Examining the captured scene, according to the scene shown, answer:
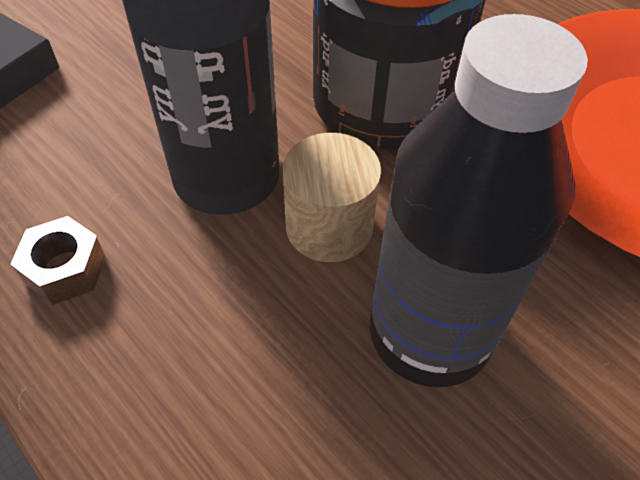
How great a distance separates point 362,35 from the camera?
0.917ft

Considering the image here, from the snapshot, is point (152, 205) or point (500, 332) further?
point (152, 205)

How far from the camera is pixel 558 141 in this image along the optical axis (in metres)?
0.171

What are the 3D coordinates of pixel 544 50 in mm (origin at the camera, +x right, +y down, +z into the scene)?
(56, -47, 158)

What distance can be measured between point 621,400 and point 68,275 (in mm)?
237

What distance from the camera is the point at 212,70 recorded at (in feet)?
0.791

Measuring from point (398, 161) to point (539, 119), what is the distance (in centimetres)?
4.9

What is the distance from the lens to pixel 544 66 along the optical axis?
0.154 meters

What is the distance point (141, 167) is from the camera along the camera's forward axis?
1.085ft

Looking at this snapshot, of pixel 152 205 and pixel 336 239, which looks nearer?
pixel 336 239

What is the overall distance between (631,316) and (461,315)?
11.6cm

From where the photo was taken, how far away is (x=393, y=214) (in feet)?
0.665

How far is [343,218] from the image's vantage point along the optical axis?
0.272 m

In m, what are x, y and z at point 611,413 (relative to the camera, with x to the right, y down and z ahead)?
(0.118, 0.070, 0.258)

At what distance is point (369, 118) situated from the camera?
317mm

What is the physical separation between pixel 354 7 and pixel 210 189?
0.104 meters

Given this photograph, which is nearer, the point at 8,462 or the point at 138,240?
the point at 138,240
